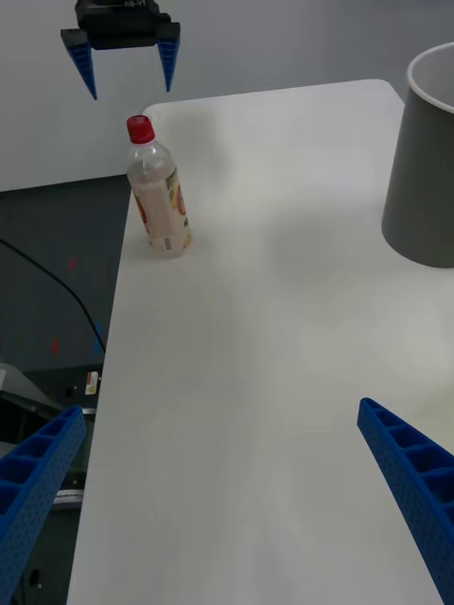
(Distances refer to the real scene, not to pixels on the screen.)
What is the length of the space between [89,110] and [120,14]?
4.789 feet

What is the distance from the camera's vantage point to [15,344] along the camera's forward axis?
1.49m

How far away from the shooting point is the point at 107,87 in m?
1.63

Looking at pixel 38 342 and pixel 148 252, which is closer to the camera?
pixel 148 252

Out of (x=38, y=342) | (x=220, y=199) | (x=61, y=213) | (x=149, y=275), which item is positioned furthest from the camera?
(x=61, y=213)

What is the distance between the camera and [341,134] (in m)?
0.72

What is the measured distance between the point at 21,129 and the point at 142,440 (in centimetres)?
186.9

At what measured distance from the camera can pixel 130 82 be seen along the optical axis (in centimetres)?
162.5

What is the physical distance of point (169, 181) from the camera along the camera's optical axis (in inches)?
17.79

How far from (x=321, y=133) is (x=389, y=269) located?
0.36m

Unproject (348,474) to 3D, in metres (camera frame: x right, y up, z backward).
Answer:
(0.125, -0.169, -0.369)

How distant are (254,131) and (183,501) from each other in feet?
2.22

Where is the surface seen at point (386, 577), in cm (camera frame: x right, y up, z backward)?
(14.5, -24.1, -32.6)

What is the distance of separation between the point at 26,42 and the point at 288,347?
1706 mm

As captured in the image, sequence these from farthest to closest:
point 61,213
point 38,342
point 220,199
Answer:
point 61,213 > point 38,342 > point 220,199

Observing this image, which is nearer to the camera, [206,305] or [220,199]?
[206,305]

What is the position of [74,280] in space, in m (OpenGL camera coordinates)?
(-0.648, 0.110, -1.616)

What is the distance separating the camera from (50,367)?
4.636 ft

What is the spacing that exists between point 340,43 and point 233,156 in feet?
4.54

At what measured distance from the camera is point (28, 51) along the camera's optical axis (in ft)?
4.83

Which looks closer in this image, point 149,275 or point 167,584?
point 167,584

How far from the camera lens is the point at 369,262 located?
530 mm

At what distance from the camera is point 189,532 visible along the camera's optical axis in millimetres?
341
